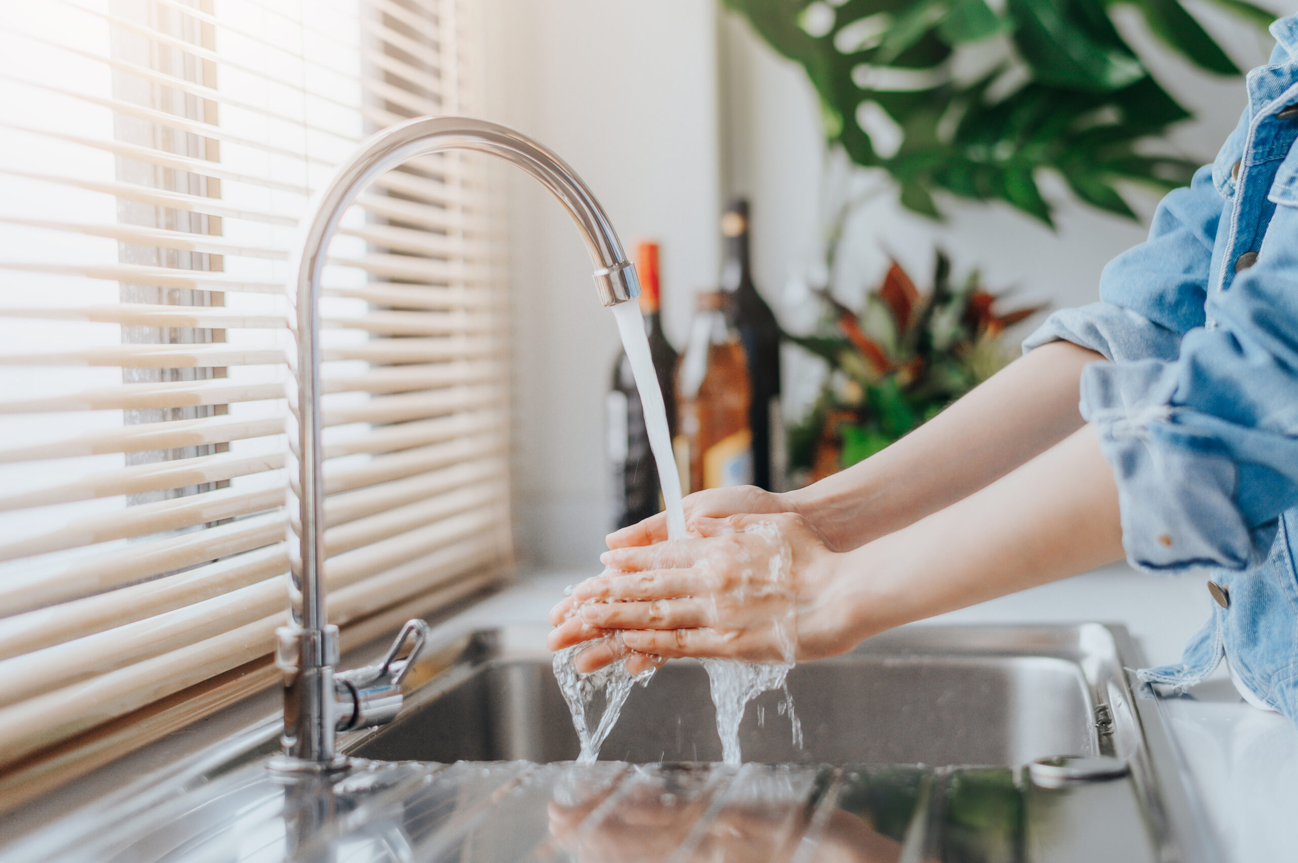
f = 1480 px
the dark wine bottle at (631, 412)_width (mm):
63
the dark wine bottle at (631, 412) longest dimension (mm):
251
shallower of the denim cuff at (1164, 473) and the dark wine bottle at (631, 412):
denim cuff
